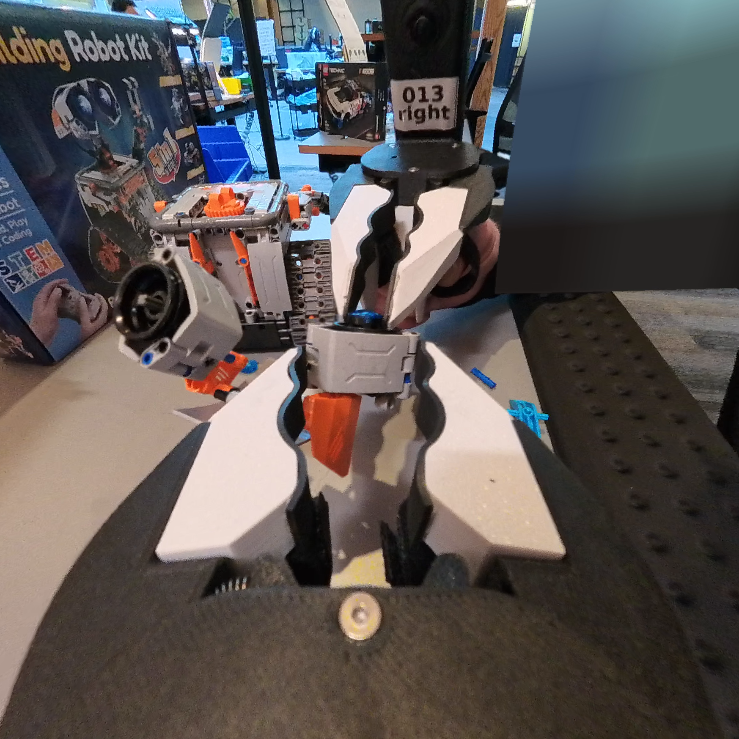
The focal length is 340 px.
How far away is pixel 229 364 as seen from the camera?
0.16 m

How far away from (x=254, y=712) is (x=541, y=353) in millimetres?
293

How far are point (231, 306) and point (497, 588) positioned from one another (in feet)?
0.45

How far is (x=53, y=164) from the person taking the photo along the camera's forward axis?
0.27 m

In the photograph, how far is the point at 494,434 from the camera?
87 mm

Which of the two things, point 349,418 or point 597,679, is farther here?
point 349,418

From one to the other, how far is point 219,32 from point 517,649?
3.80 metres

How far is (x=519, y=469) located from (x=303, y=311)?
0.23 metres

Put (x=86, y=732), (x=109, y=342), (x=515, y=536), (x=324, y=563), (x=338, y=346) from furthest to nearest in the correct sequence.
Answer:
(x=109, y=342) > (x=324, y=563) > (x=338, y=346) > (x=515, y=536) > (x=86, y=732)

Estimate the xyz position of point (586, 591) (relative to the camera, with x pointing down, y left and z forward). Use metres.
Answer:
(0.036, -0.035, 0.055)

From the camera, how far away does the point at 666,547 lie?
16.4cm

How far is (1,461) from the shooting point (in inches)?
8.68

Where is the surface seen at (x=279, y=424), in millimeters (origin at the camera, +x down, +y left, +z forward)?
(15, 24, 89)

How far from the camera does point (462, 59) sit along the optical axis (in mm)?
190

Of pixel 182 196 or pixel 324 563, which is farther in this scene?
pixel 182 196

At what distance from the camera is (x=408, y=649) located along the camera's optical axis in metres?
0.04

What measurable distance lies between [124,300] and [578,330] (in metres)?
0.32

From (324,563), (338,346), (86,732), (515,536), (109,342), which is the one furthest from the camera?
(109,342)

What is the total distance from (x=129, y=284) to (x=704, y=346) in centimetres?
213.7

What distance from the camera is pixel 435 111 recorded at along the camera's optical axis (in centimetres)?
21.5

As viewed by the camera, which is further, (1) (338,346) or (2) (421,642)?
(1) (338,346)

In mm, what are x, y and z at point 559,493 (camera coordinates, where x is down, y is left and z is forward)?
(26, -40, 72)

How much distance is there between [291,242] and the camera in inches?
11.42
